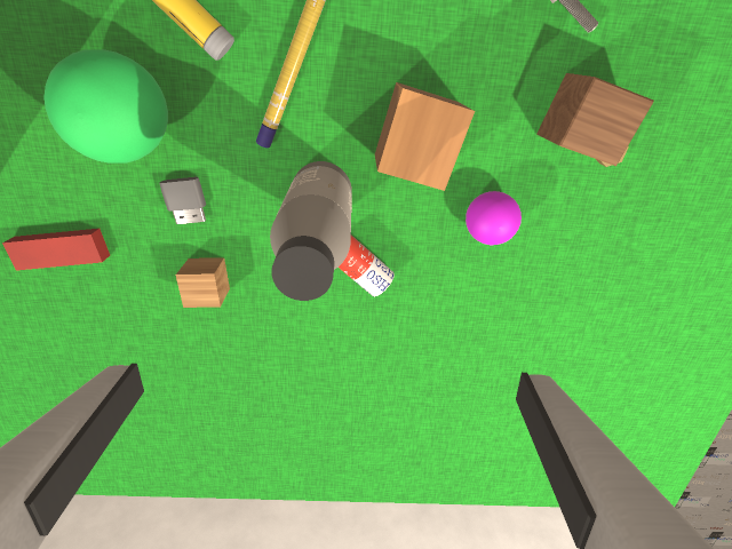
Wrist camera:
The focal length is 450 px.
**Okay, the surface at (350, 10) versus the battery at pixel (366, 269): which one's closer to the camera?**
The surface at (350, 10) is nearer the lens.

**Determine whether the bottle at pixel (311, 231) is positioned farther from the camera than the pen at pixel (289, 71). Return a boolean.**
false

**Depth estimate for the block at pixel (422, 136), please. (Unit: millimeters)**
Its depth is about 276mm.

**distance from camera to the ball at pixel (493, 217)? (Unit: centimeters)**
Close to 31.3cm.

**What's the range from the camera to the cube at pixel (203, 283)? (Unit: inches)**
13.5in, roughly.

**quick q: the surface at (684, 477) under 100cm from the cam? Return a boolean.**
true

